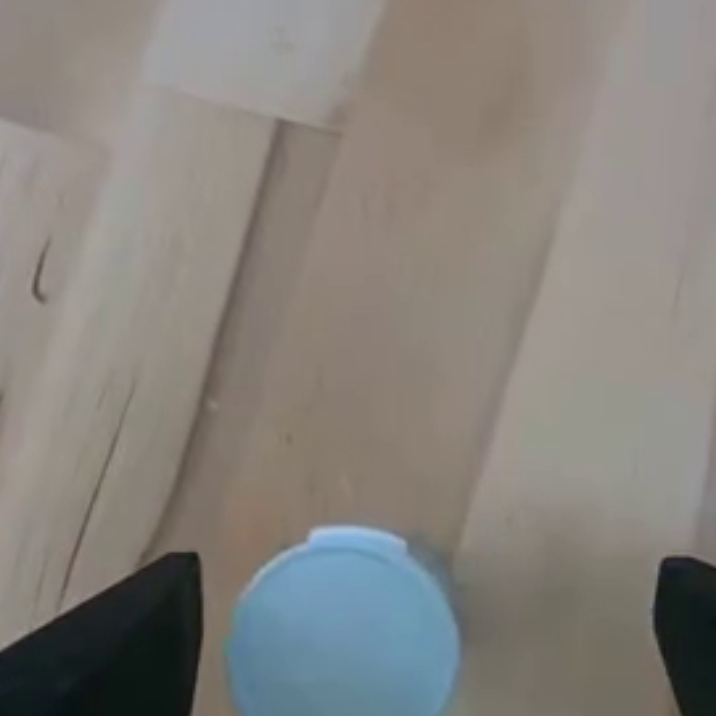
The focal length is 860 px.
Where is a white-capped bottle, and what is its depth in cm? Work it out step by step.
Pixel: (347, 648)
Endpoints: (225, 648), (461, 648)
Size in the image = 461 - 225 = 236 px
Physical size: about 2.6 cm
Depth = focal length * physical size / size in the image = 860 * 2.6 / 236 = 9.5 cm
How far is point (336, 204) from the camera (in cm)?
16.1
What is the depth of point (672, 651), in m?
0.103
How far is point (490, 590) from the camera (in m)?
0.152
